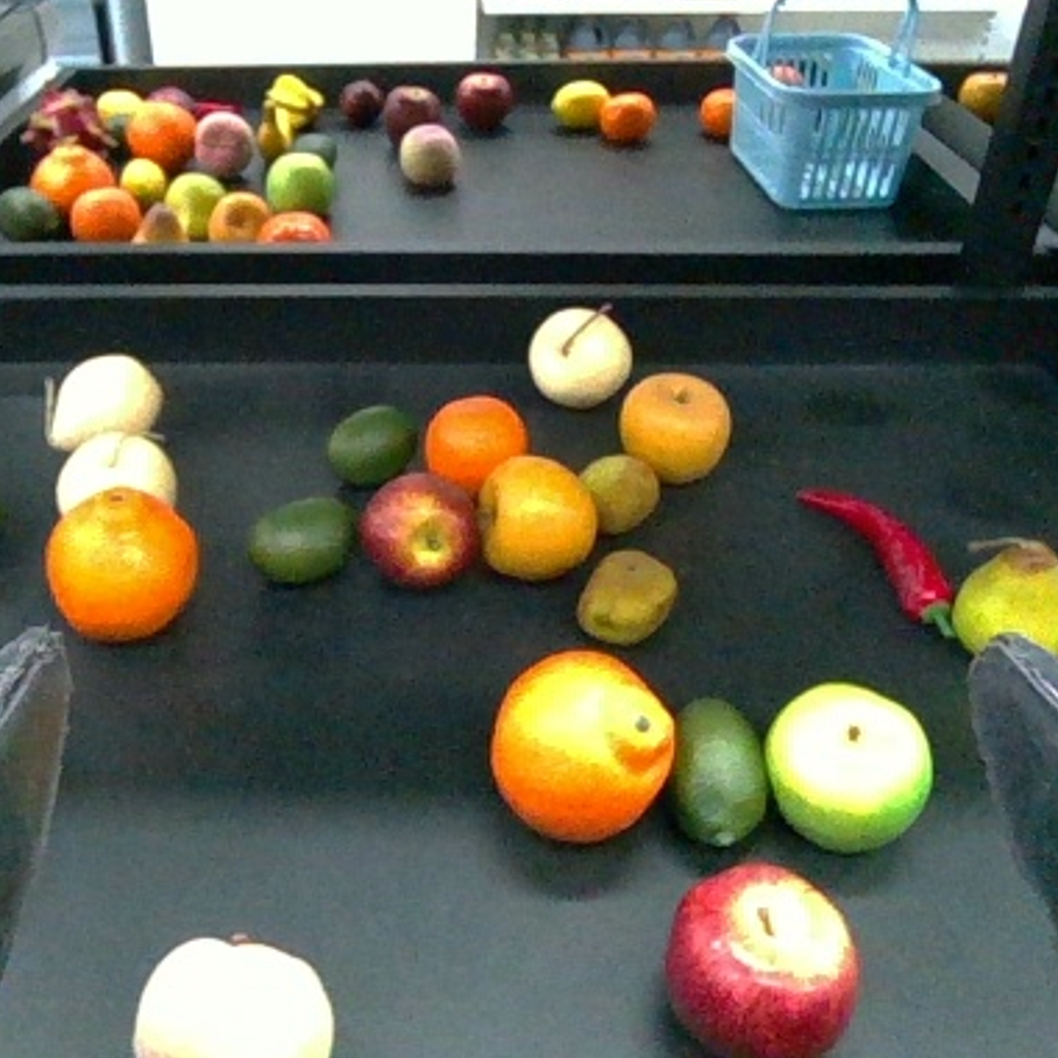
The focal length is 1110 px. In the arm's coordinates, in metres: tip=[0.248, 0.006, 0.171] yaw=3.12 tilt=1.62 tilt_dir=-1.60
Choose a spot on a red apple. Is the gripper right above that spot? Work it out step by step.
Red apple: pixel (755, 964)
Spot straight below the gripper: below the picture
Offset right in the picture ~ 0.124 m
Offset up in the picture ~ 0.231 m
Picture right, in the arm's axes = (cos(yaw), sin(yaw)) = (cos(3.12), sin(3.12)) = (-1.000, 0.022)
Picture up, in the arm's axes = (-sin(yaw), cos(yaw)) = (-0.022, -1.000)
Move = offset right * picture right + offset up * picture up = 0.124 * (-1.000, 0.022) + 0.231 * (-0.022, -1.000) = (-0.129, -0.228) m
Target = tip + move = (0.248, 0.006) + (-0.129, -0.228) = (0.119, -0.222) m
Length of the move = sqrt((-0.129)**2 + (-0.228)**2) = 0.262 m
Lined up (within 0.02 m)? 0.262 >= 0.02, so no
